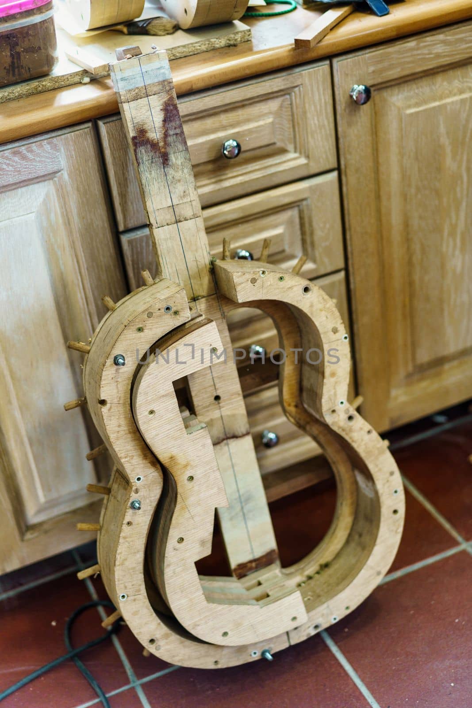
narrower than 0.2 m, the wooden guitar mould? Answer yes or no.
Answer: No.
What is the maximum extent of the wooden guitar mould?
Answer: around 0.97 m
